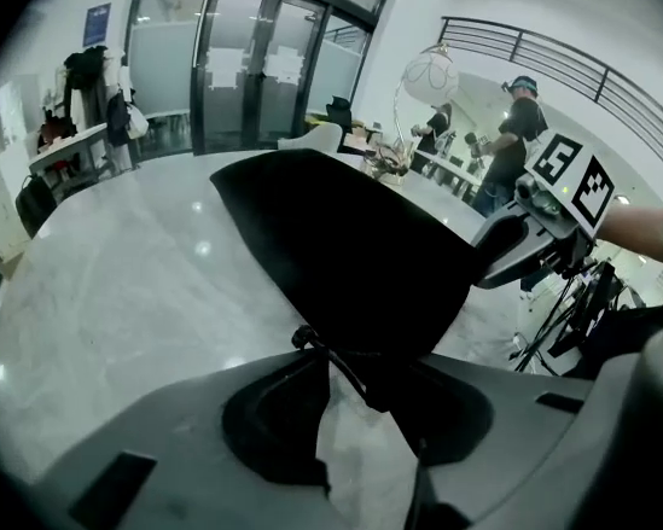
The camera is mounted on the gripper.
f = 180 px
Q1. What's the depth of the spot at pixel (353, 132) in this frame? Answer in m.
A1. It's roughly 2.395 m from the lens.

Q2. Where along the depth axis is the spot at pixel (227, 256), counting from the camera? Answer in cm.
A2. Approximately 19.1 cm.

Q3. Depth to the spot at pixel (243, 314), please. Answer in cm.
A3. 15.1 cm from the camera.

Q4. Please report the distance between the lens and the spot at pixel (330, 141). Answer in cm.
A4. Close to 84.8 cm.

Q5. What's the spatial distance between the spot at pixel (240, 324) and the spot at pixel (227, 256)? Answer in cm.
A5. The distance is about 8.3 cm.

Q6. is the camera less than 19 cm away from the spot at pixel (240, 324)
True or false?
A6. true

